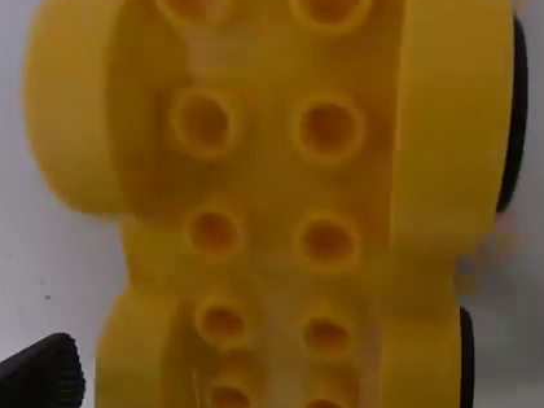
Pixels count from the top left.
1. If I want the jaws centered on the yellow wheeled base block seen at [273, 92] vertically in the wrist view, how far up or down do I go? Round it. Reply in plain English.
It's 5 cm up.
